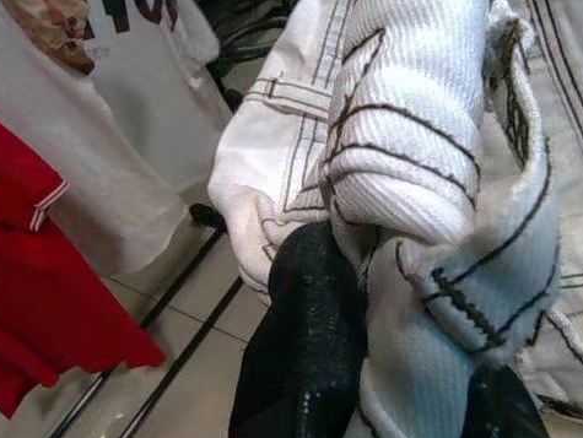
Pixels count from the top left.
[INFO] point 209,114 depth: 0.866 m
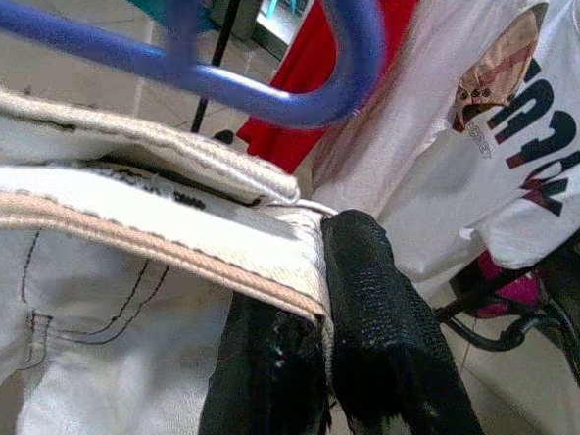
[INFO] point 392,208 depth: 0.791 m
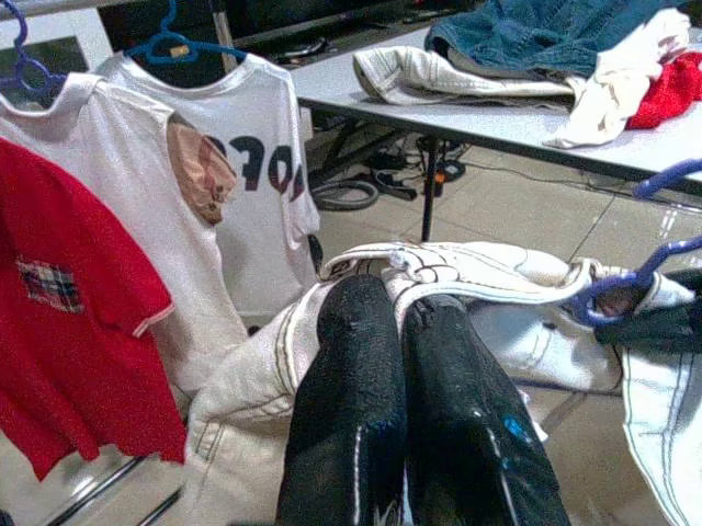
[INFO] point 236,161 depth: 0.749 m
